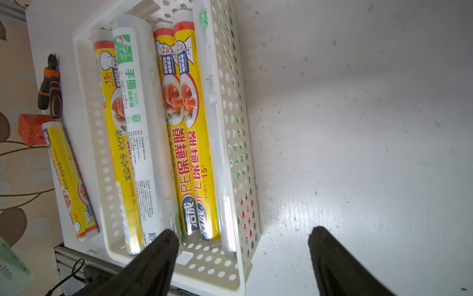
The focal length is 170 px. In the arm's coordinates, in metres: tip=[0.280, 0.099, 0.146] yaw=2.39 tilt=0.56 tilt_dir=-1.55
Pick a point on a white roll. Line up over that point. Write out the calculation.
White roll: at (132, 31)
Going straight down, the gripper lands at: (280, 179)
Error right in the image ~ -0.174 m
Error up in the image ~ 0.176 m
Image right, in the arm's axes = (cos(yaw), sin(yaw)) = (cos(2.39), sin(2.39)) = (-0.731, 0.683)
Image up, in the arm's axes = (-sin(yaw), cos(yaw)) = (-0.683, -0.731)
Move = error right * image right + error up * image up = -0.174 * (-0.731, 0.683) + 0.176 * (-0.683, -0.731) = (0.007, -0.247) m
New position = tip + move = (0.280, 0.099) + (0.007, -0.247) = (0.287, -0.148) m
Distance to move = sqrt(0.007**2 + (-0.247)**2) = 0.247 m
Lined up before the move (within 0.02 m)? 0.247 >= 0.02, so no
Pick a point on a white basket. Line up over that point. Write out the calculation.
White basket: at (209, 272)
Going straight down, the gripper lands at: (280, 179)
Error right in the image ~ -0.072 m
Error up in the image ~ -0.102 m
Image right, in the arm's axes = (cos(yaw), sin(yaw)) = (cos(2.39), sin(2.39)) = (-0.731, 0.683)
Image up, in the arm's axes = (-sin(yaw), cos(yaw)) = (-0.683, -0.731)
Move = error right * image right + error up * image up = -0.072 * (-0.731, 0.683) + (-0.102) * (-0.683, -0.731) = (0.122, 0.025) m
New position = tip + move = (0.280, 0.099) + (0.122, 0.025) = (0.402, 0.124) m
Distance to move = sqrt(0.122**2 + 0.025**2) = 0.125 m
Lined up before the move (within 0.02 m)? 0.125 >= 0.02, so no
